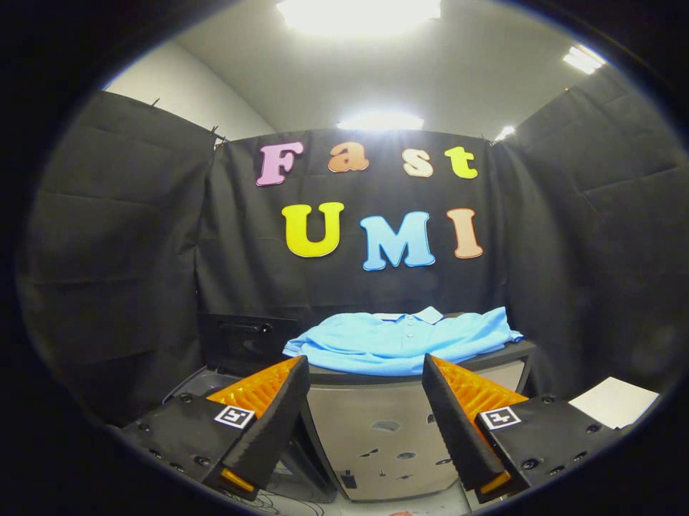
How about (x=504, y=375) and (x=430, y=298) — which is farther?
(x=430, y=298)

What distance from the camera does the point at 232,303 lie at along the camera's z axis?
108.7 centimetres

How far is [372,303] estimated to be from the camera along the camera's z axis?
1.11m

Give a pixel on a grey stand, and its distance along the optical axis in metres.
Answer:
[381, 431], 0.260 metres

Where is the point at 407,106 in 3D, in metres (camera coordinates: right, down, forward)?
(0.646, -2.037, 2.106)

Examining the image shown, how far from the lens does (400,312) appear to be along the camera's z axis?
1.09 metres

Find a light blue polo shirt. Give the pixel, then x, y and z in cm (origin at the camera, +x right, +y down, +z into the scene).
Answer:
(402, 341), at (8.9, 15.1, 33.9)

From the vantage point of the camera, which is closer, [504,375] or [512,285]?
[504,375]

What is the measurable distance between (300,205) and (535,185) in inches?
47.29

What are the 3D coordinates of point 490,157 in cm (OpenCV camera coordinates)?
(85.3, -72.1, 109.6)

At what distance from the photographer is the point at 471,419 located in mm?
63

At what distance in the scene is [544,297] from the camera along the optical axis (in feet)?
2.37

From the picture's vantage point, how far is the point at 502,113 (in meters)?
1.82

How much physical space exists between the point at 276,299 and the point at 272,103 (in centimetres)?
249.8

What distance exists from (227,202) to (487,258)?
1.43m

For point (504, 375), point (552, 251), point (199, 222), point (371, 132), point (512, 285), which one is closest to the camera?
point (504, 375)

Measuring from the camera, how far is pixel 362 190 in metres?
1.20

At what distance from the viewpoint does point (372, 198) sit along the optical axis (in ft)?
3.86

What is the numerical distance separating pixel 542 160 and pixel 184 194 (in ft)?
5.93

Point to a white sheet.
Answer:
(615, 400)
